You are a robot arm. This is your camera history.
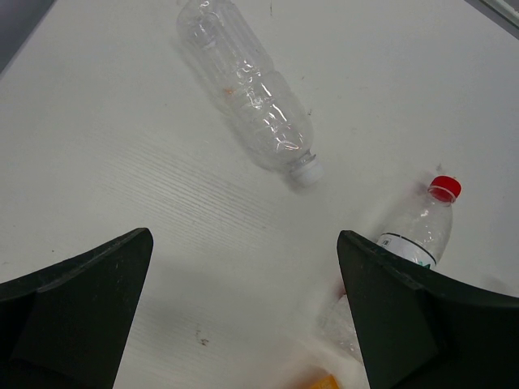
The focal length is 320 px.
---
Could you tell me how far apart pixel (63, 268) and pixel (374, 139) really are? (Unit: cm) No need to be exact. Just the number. 37
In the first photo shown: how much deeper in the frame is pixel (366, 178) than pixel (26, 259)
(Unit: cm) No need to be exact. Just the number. 9
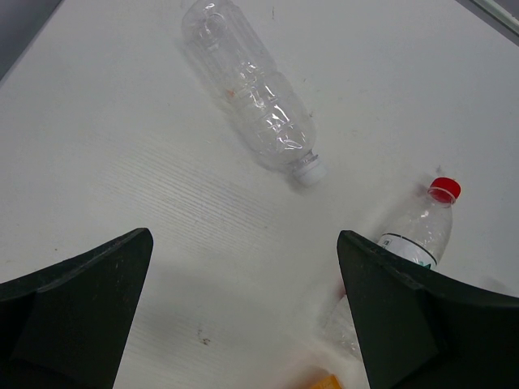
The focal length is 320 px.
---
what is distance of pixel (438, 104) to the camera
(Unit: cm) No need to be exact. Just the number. 43
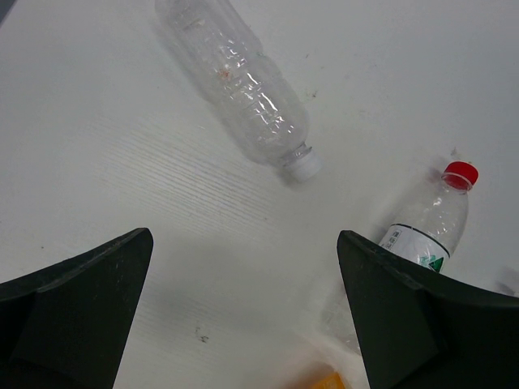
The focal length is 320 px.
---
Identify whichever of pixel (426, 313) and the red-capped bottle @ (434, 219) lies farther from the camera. red-capped bottle @ (434, 219)
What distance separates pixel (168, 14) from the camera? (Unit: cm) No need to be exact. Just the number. 31
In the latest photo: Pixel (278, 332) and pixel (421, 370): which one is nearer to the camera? pixel (421, 370)
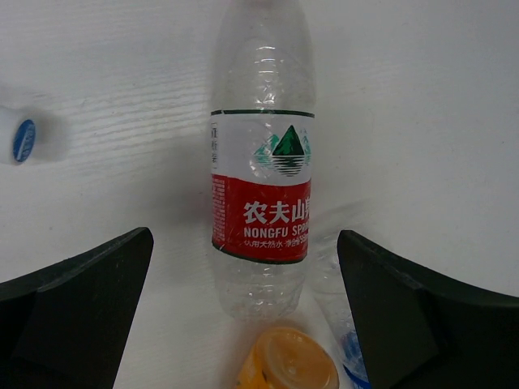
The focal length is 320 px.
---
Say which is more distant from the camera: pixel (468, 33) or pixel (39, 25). pixel (468, 33)
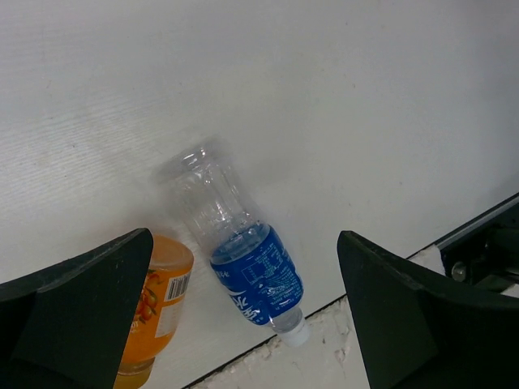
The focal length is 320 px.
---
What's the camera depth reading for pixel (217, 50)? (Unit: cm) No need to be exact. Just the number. 29
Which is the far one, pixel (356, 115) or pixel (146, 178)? pixel (356, 115)
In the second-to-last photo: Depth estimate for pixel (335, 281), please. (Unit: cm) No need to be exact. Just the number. 26
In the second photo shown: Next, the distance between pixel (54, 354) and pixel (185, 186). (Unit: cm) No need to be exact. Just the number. 25
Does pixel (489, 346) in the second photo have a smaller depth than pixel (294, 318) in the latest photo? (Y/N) Y
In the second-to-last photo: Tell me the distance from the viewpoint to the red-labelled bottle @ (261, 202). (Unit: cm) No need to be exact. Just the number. 17
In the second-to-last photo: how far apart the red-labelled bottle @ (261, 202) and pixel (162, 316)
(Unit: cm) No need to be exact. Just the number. 13
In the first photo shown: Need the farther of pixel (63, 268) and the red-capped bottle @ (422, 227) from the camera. red-capped bottle @ (422, 227)
